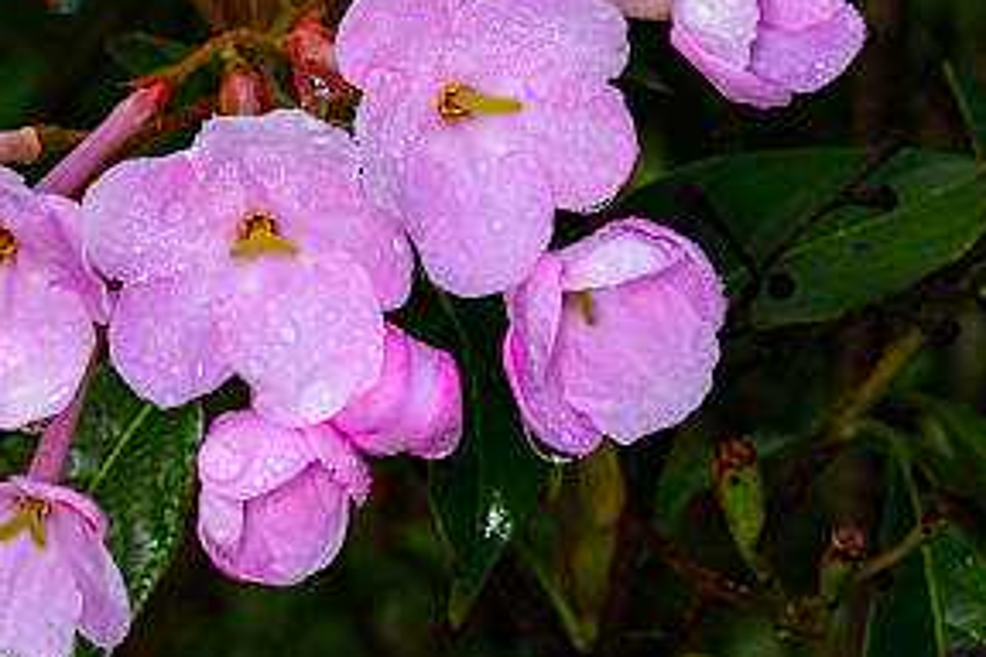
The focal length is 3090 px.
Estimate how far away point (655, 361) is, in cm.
30.3
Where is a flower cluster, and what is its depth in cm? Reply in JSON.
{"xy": [251, 183], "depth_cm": 29.3}
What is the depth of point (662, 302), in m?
0.30
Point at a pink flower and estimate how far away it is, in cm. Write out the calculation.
Pixel: (248, 265)
Edges: (87, 196), (385, 326)
Apparent size = sqrt((385 - 87)**2 + (326 - 196)**2) = 325 px
Physical size ~ 3.1 cm
Distance from the camera = focal length * physical size / apparent size = 3090 * 3.1 / 325 = 29.5 cm
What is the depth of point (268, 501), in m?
0.30
